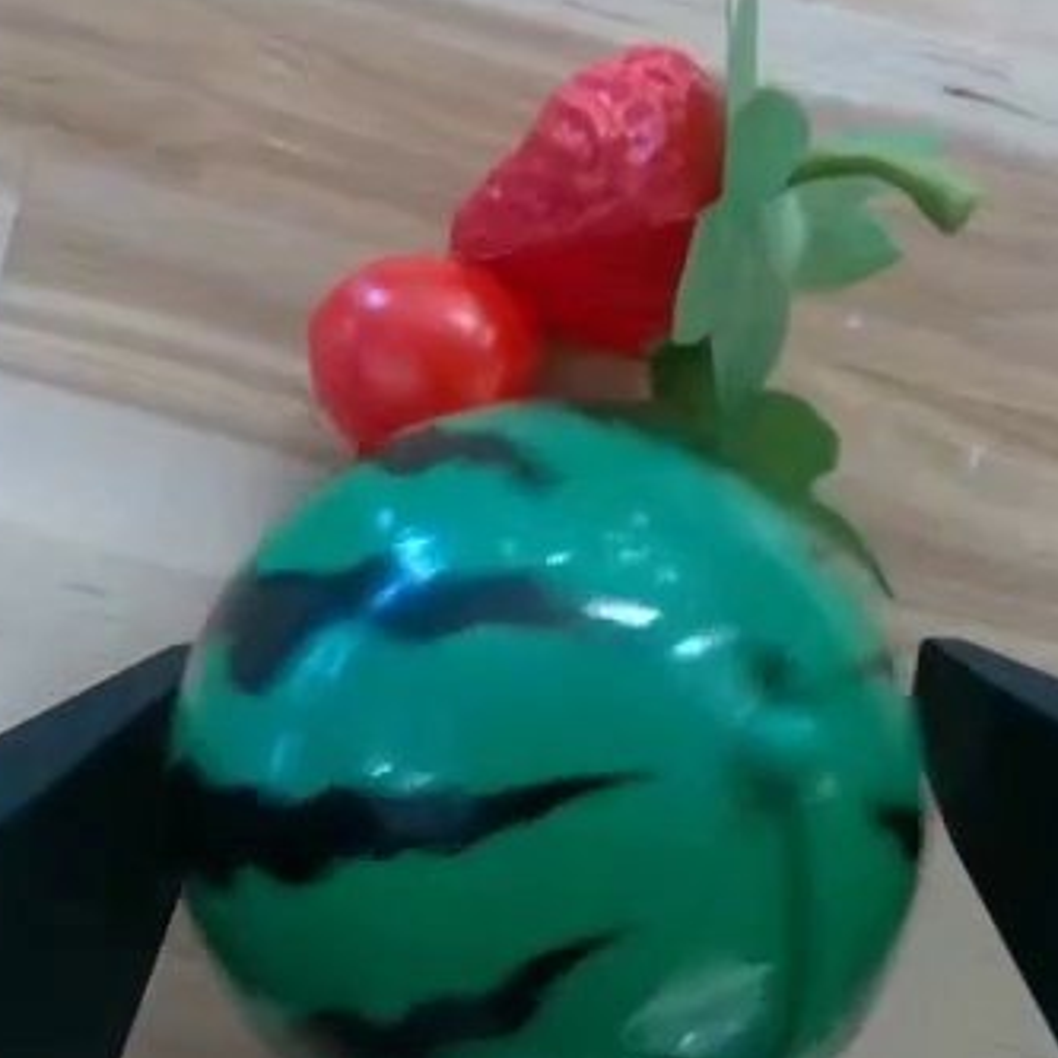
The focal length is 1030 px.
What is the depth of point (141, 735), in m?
0.086
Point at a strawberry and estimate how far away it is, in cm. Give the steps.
Pixel: (576, 217)
Opposite edges: (532, 309), (713, 83)
Apparent size = √((713 - 532)² + (309 - 83)²) = 290 px
Actual size ≈ 2.8 cm
Depth = focal length × actual size / apparent size = 1030 × 2.8 / 290 = 9.9 cm
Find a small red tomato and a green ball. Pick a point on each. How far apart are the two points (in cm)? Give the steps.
Small red tomato: at (420, 335), depth ≈ 10.7 cm
Green ball: at (548, 738), depth ≈ 7.1 cm
Gap in the image plane ≈ 3.5 cm
Depth gap = 10.7 - 7.1 = 3.6 cm
Straight-line distance = √(gap in the image plane² + depth gap²) = √(3.5² + 3.6²) = 5.0 cm
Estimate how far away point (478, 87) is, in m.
0.127
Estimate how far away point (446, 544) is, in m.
0.077
